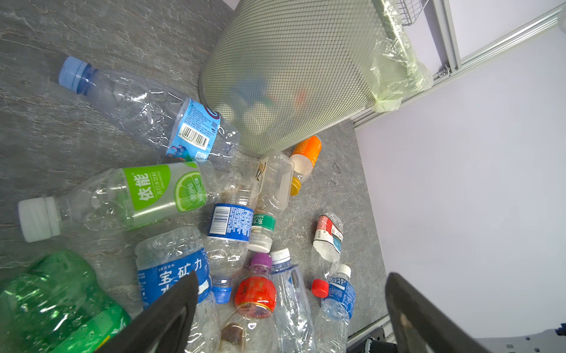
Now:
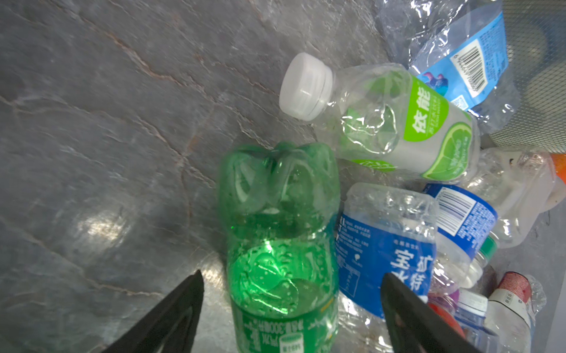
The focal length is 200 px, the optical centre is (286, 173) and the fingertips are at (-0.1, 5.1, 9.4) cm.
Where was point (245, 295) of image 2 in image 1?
out of view
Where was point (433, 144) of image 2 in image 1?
[166, 198]
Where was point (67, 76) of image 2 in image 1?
out of view
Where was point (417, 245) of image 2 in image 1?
[173, 263]
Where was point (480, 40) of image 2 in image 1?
[186, 123]
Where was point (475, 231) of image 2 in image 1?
[236, 224]
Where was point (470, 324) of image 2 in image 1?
[285, 269]
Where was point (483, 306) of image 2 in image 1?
[285, 254]
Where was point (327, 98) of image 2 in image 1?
[57, 217]
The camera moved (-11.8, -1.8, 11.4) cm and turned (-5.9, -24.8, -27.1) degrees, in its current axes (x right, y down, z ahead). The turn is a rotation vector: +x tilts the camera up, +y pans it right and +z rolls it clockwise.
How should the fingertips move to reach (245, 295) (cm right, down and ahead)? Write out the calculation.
In image 1: out of view, so can't triangulate
Depth ≈ 9.2 cm
Right of the camera ≈ -1.9 cm
Down from the camera ≈ 5.3 cm
Offset = (right, down, depth) - fingertips = (-1.9, 5.3, 9.2) - (-0.1, 5.1, 9.4) = (-1.8, 0.2, -0.2) cm
Between the fingers? yes
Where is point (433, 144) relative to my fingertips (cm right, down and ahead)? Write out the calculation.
In image 1: (166, 198)
Lens distortion: small
With the camera's turn undone = (166, 198) rotated by (5.9, 24.8, 27.1) degrees = (268, 145)
Disparity in x = 268 - 433 = -165 px
Pixels from centre = 268 - 286 = -18 px
Depth = (focal length * move right - pixels from centre * move ahead) / disparity = (200 * (-11.8) - (-18) * 11.4) / (-165) = (-2360 - (-205.2)) / (-165) = -2154.8 / (-165) = 13.1 cm
Right of the camera = (x - centre x) * depth / focal length = (433 - 286) * 13.1 / 200 = 9.6 cm
Down from the camera = (y - centre y) * depth / focal length = (144 - 173) * 13.1 / 200 = -1.9 cm
Offset = (right, down, depth) - fingertips = (9.6, -1.9, 13.1) - (-0.1, 5.1, 9.4) = (9.7, -7.0, 3.7) cm
Between the fingers? no
